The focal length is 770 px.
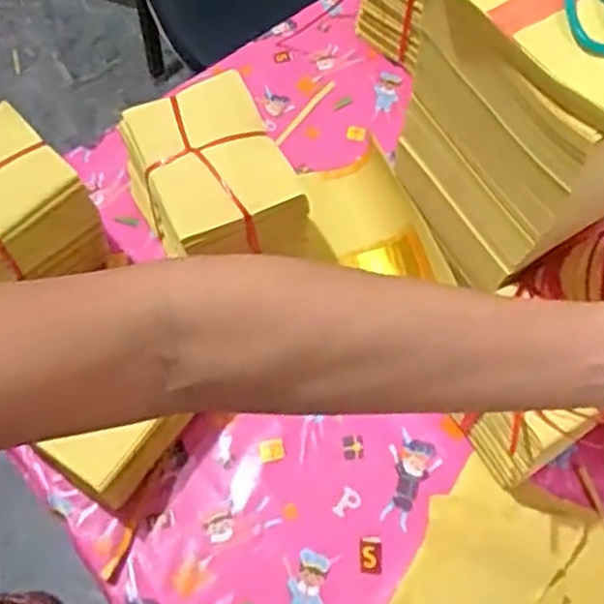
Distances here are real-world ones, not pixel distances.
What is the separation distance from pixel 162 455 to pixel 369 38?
1.705 feet

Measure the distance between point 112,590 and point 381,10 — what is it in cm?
62.3

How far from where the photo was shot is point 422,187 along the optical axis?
0.702 m

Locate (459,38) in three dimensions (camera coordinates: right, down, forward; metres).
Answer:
(0.103, -0.172, 0.475)

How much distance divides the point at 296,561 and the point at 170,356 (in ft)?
1.361

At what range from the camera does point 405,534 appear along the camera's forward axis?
2.252ft

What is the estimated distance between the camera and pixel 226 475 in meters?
0.712

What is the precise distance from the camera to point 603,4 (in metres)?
0.429

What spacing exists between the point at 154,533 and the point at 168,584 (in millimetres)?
40

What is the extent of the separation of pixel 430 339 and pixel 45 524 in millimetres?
1251

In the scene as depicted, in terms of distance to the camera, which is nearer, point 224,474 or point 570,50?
point 570,50

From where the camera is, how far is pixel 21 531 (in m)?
1.429

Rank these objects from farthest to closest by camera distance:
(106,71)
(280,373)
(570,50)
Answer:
1. (106,71)
2. (570,50)
3. (280,373)

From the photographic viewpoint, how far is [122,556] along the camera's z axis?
0.687 meters

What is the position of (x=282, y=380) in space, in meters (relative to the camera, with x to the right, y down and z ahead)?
(-0.007, 0.031, 0.336)

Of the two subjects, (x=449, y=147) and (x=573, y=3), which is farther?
(x=449, y=147)

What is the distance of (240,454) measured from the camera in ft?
2.351

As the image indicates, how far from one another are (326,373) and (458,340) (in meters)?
0.059

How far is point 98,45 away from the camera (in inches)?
76.72

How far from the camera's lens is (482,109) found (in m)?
0.520

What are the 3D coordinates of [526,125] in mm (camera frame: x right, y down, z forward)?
(145, -114, 474)

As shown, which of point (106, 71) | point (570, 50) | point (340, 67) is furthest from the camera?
point (106, 71)

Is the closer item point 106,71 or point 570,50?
point 570,50
